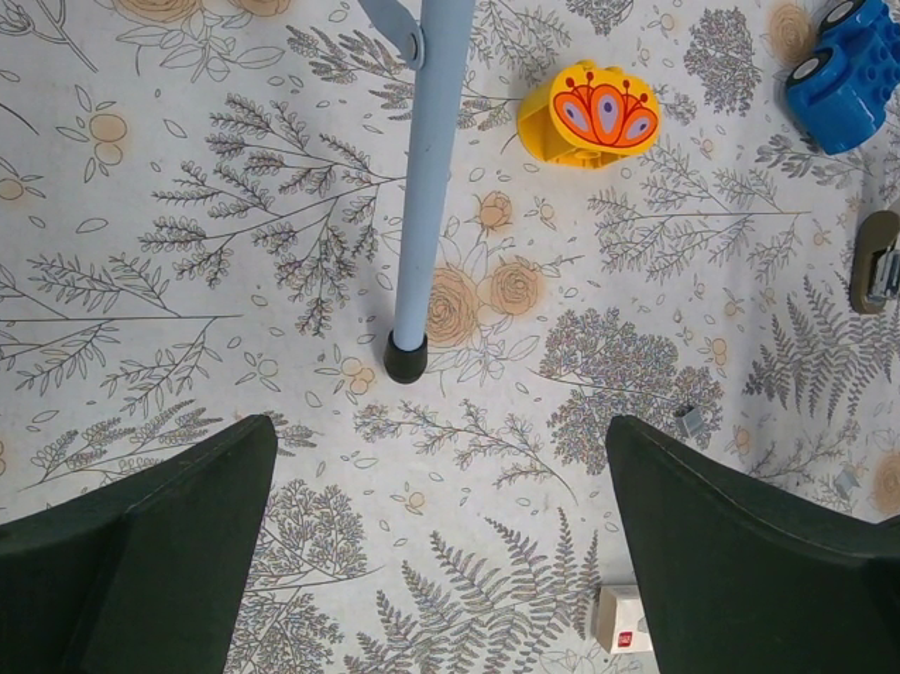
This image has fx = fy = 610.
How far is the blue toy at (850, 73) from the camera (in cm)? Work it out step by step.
Actual size ≈ 5.2 cm
Edge pixels: (813, 52), (890, 97)
Size in the image = √((890 − 813)² + (97 − 52)²) = 89 px
Distance from the camera = focal length × actual size ÷ size in the image = 610 × 5.2 ÷ 89 = 35.6 cm
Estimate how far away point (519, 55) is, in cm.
30.4
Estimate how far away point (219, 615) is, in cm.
11.2
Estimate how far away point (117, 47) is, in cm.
23.7
